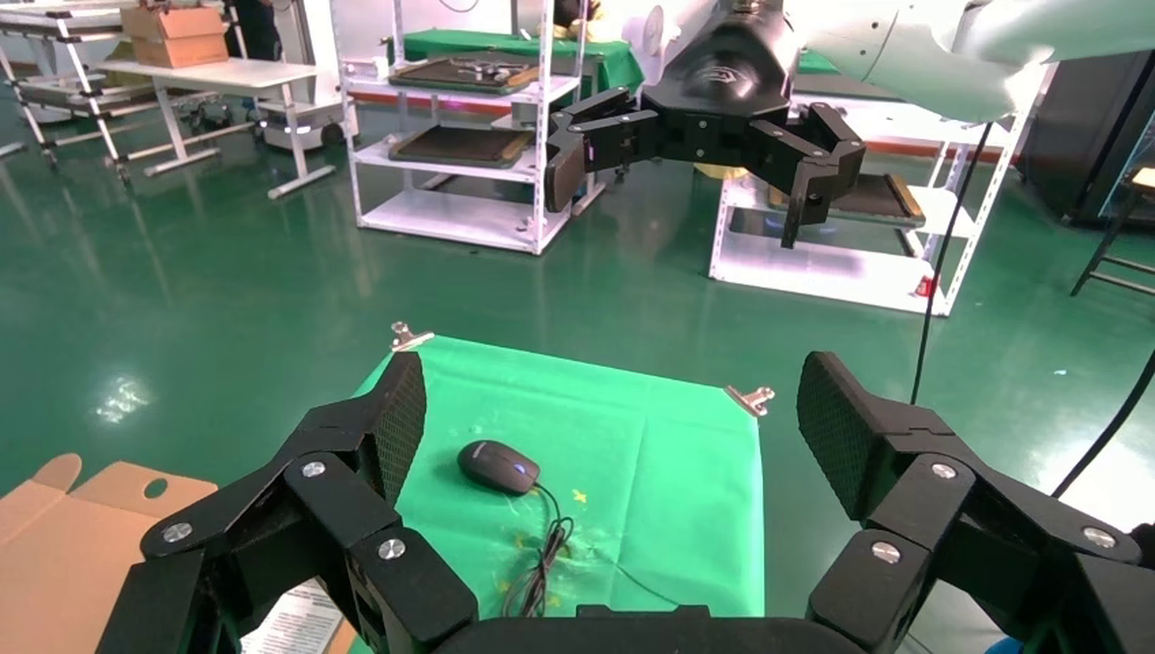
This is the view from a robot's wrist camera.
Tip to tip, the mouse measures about ten centimetres.
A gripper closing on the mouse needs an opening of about five centimetres.
